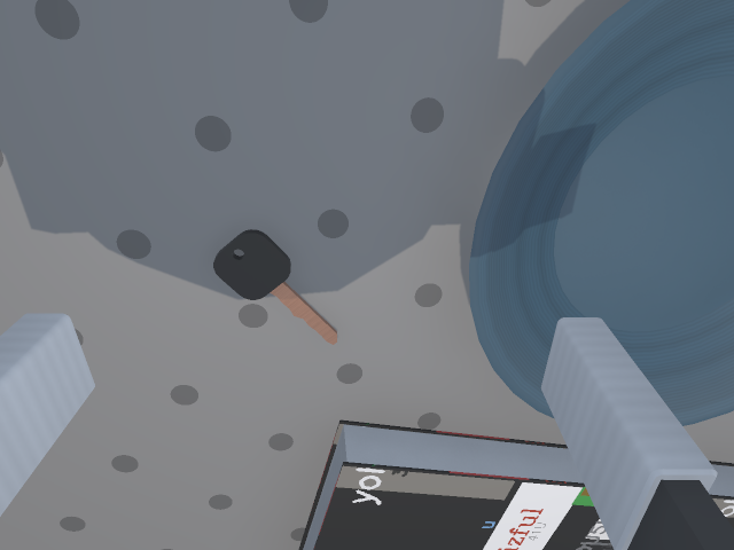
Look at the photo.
Q1. i need the depth for the plate at (684, 202)
Answer in cm.
A1. 17.0

Q2. Which is the more faraway one, the point at (728, 510) or the key at (265, 276)?
A2. point at (728, 510)

Q3. Report the depth difference of the point at (213, 397) with respect to the point at (600, 138). Answer in cm.
A3. 3.9

Q4. Measure how far the key at (265, 276) and the plate at (684, 202) are from each other. Answer in cm.
A4. 15.5

Q5. Would you say the point at (263, 194) or the point at (553, 293) is farther from the camera?
A5. point at (553, 293)

Q6. Where along the depth axis is the point at (281, 166), counting from the camera in cm?
A6. 15.2

Q7. Estimate depth: the point at (618, 251). Answer in cm.
A7. 17.6

